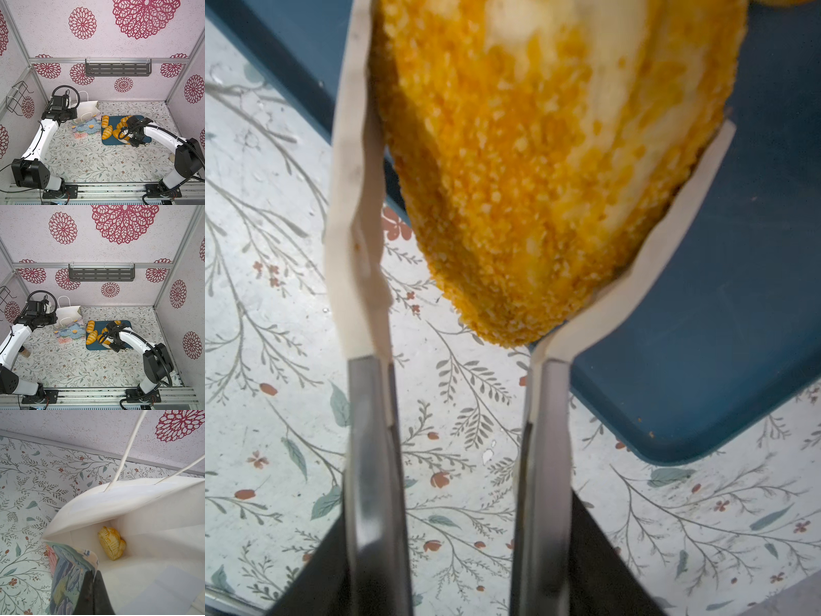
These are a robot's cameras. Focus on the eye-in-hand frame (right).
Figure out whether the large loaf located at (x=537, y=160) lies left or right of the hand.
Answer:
Right, that's it.
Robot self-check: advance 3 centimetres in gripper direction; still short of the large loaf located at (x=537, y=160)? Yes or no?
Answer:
No.
